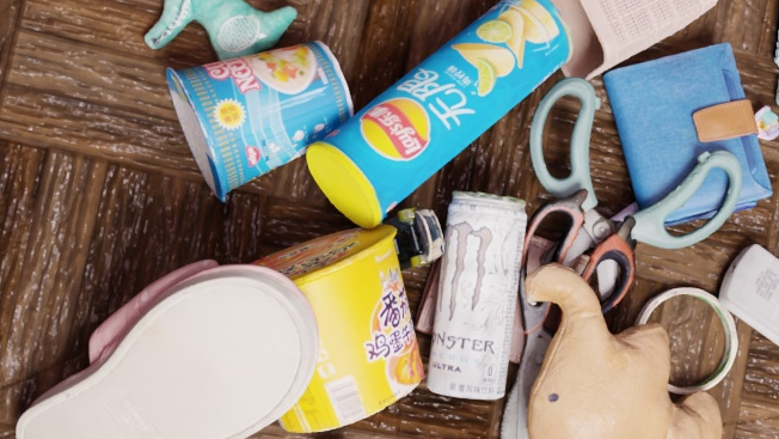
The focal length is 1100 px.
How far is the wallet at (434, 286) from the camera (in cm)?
84.6
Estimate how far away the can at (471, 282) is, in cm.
79.7
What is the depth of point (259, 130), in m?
0.738
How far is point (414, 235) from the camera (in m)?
0.785
